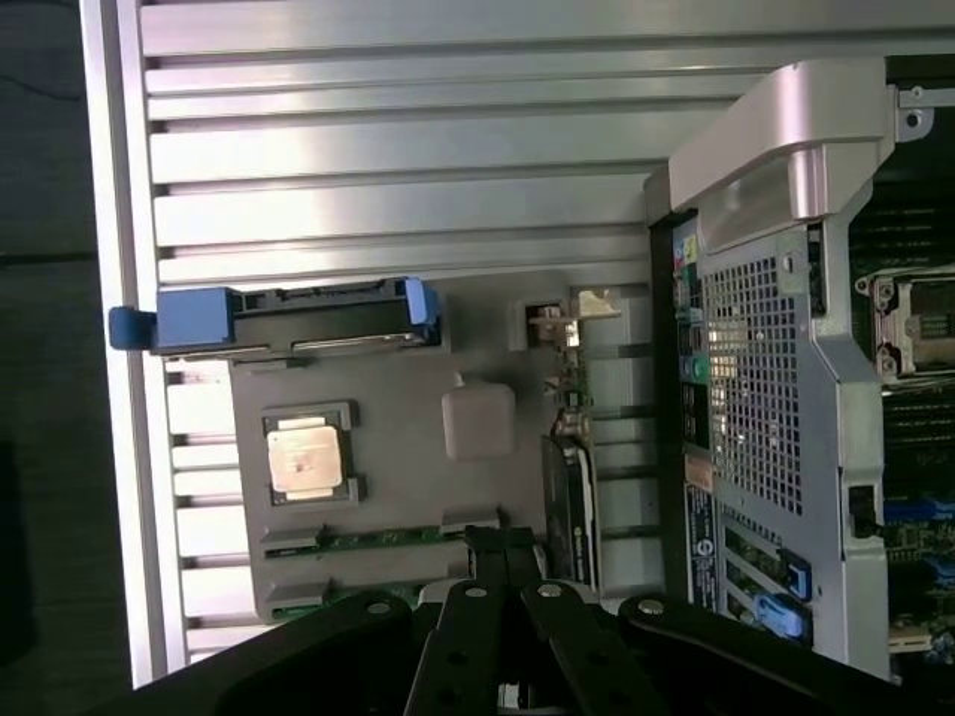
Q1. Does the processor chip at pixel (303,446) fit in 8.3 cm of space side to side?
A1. Yep

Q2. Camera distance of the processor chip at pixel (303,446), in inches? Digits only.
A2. 14.0

